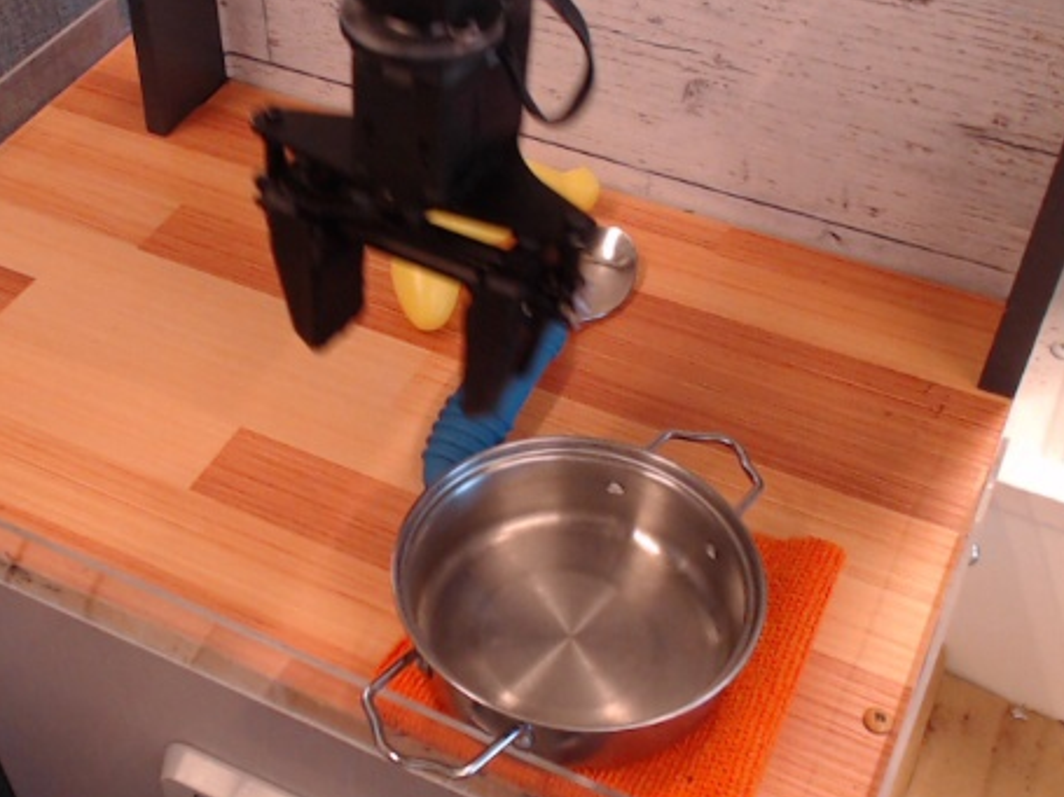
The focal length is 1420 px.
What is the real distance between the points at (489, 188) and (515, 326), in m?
0.036
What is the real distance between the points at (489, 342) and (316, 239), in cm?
5.8
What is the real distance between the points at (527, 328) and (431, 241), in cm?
3.5
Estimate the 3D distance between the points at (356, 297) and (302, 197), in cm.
5.1
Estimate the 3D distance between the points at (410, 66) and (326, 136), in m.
0.056
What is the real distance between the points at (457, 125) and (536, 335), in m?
0.074
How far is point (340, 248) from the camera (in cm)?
40.8
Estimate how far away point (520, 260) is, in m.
0.365
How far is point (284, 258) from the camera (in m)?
0.397
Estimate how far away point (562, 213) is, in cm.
35.7
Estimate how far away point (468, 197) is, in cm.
36.1
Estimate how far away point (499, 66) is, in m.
0.358
